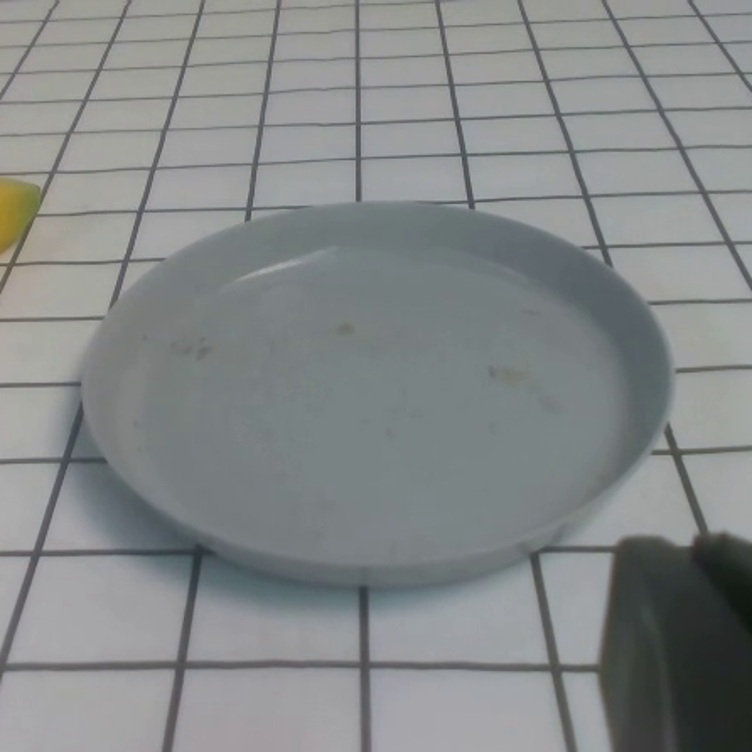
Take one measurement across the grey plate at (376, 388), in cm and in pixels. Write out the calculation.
Actual size ≈ 18.3 cm
Edges: (81, 394), (671, 394)
Size in pixels = 671 - 81 = 590 px
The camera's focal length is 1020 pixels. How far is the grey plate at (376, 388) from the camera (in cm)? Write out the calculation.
Distance = focal length × actual size / size in pixels = 1020 × 18.3 / 590 = 31.6 cm
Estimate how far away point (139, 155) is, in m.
0.488
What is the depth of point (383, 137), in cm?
48.7
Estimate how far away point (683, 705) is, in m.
0.081
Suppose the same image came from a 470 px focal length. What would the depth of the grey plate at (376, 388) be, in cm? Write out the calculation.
Distance = focal length × actual size / size in pixels = 470 × 18.3 / 590 = 14.6 cm
